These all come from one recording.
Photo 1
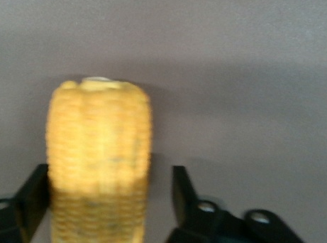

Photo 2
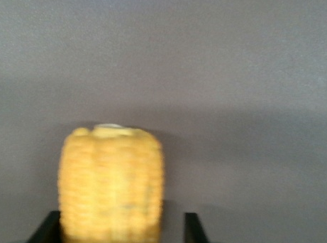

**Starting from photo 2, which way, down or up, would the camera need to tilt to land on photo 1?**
Down

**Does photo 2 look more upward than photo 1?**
Yes

